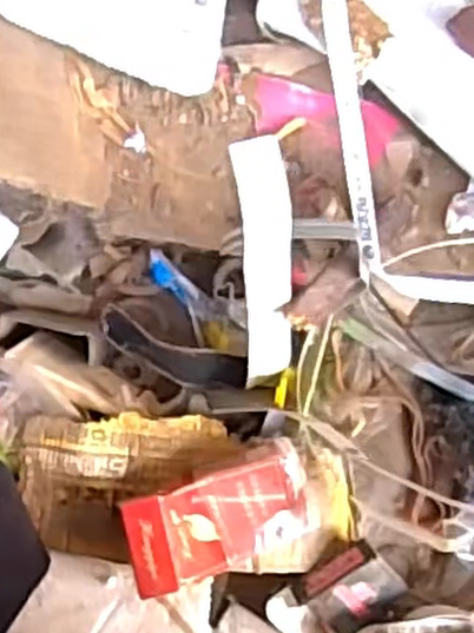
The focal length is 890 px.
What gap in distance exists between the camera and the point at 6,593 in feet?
1.631

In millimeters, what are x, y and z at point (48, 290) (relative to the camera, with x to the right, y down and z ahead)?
(-124, -16, 587)

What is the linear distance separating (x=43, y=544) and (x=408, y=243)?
0.294 m

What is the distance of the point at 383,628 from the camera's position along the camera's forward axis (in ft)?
1.738

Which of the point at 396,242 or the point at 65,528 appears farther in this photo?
the point at 396,242

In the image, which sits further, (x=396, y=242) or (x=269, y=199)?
(x=396, y=242)

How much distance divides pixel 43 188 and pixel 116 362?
0.420 feet

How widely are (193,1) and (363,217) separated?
6.66 inches

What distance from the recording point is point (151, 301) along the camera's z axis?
0.606 m

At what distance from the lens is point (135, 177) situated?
1.881 ft

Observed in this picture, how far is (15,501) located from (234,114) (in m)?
0.282

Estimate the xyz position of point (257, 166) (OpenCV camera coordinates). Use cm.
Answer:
(1.0, -7.6, 47.2)

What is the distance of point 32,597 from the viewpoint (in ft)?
1.650

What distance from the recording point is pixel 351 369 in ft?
1.941

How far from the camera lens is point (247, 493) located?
516mm

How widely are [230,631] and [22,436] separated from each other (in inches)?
7.05

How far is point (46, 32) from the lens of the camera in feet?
1.790

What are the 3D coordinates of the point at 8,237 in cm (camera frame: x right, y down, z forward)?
(-13.8, -4.7, 54.3)

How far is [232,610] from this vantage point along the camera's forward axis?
550 mm

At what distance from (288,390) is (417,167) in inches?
6.67

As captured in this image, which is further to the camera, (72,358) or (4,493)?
(72,358)
